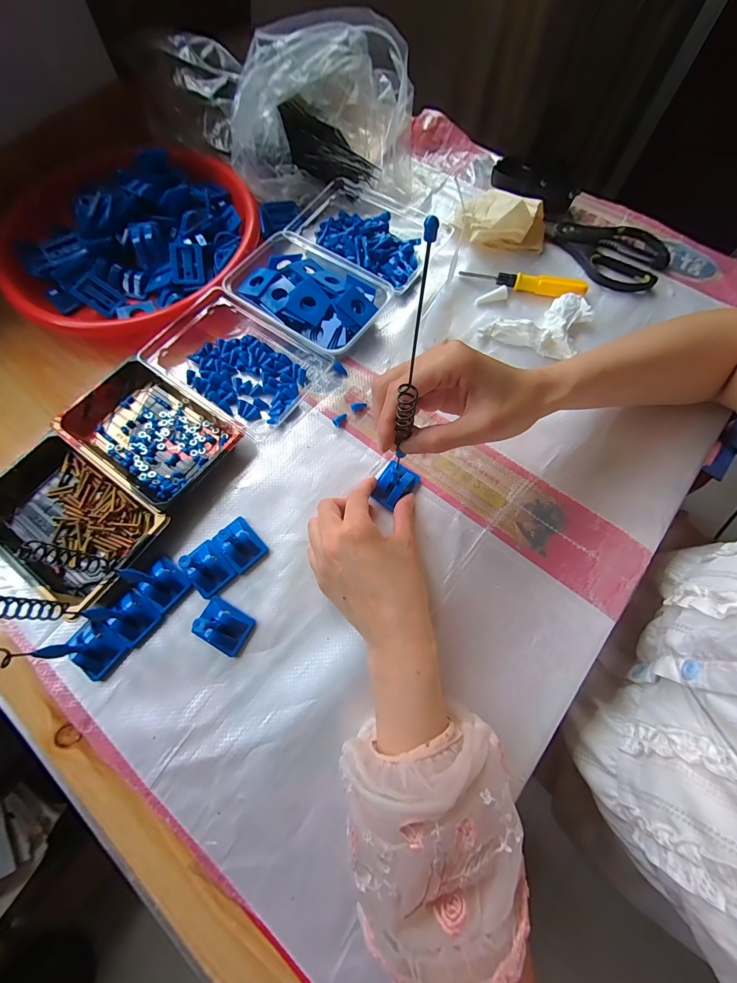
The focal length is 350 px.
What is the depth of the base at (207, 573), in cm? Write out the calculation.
Edge pixels: (190, 552), (222, 590)
Real span across the line of sight ≈ 4.3 cm
Span in pixels = √((222 - 190)² + (590 - 552)²) = 50 px
Distance = focal length × real span / span in pixels = 350 × 4.3 / 50 = 30.1 cm
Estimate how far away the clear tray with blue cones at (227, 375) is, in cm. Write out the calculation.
Edge pixels: (189, 310), (324, 398)
Real span across the line of sight ≈ 17.1 cm
Span in pixels = √((324 - 189)² + (398 - 310)²) = 161 px
Distance = focal length × real span / span in pixels = 350 × 17.1 / 161 = 37.2 cm
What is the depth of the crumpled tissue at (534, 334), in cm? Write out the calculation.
Edge pixels: (481, 339), (586, 301)
Real span across the line of sight ≈ 12.3 cm
Span in pixels = √((586 - 481)² + (339 - 301)²) = 112 px
Distance = focal length × real span / span in pixels = 350 × 12.3 / 112 = 38.4 cm
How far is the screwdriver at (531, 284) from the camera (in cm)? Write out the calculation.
Edge pixels: (459, 275), (588, 289)
Real span across the line of sight ≈ 15.0 cm
Span in pixels = √((588 - 459)² + (289 - 275)²) = 130 px
Distance = focal length × real span / span in pixels = 350 × 15.0 / 130 = 40.4 cm
